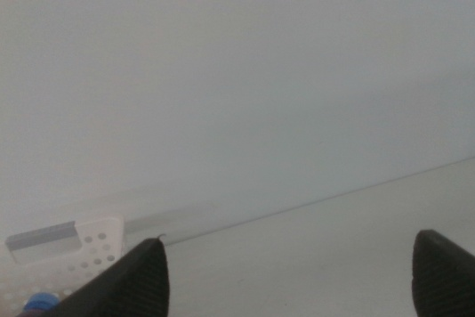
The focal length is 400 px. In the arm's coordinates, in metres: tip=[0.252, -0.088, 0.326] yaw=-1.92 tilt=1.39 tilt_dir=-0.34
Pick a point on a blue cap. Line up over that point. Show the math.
Blue cap: pixel (39, 303)
Going straight down, the gripper lands: below the image
Offset right in the image ≈ -0.286 m
Offset up in the image ≈ 0.217 m
Image right, in the arm's axes = (cos(yaw), sin(yaw)) = (cos(-1.92), sin(-1.92)) = (-0.342, -0.940)
Image up, in the arm's axes = (-sin(yaw), cos(yaw)) = (0.940, -0.342)
Move = offset right × image right + offset up × image up = -0.286 × (-0.342, -0.940) + 0.217 × (0.940, -0.342) = (0.302, 0.195) m
Target = tip + move = (0.252, -0.088) + (0.302, 0.195) = (0.554, 0.107) m
Length of the move = √(0.302² + 0.195²) = 0.359 m
Lined up to begin with (within 0.02 m)? 0.359 ≥ 0.02, so no
